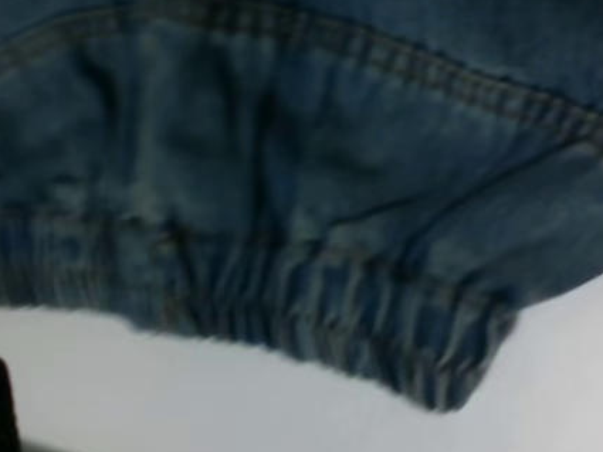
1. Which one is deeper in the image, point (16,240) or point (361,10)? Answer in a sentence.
The more distant is point (16,240).
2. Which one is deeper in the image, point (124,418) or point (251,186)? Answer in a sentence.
The more distant is point (124,418).
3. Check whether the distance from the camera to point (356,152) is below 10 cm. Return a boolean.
False
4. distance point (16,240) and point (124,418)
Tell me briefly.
Approximately 8.3 cm.
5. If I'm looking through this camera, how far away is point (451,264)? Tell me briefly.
Around 25.3 cm.
